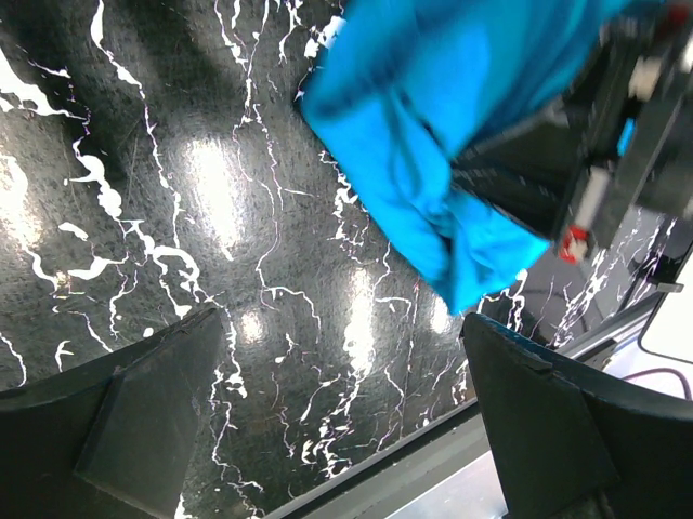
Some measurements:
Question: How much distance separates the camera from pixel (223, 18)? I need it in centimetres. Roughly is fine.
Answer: 16 centimetres.

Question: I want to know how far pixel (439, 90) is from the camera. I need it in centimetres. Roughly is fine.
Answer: 21 centimetres.

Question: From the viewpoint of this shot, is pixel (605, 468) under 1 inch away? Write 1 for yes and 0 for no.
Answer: 0

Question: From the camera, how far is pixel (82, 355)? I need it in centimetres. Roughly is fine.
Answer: 21 centimetres.

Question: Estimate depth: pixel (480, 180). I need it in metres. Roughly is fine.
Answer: 0.24 metres.

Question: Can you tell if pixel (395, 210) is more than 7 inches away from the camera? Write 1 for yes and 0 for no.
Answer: 1

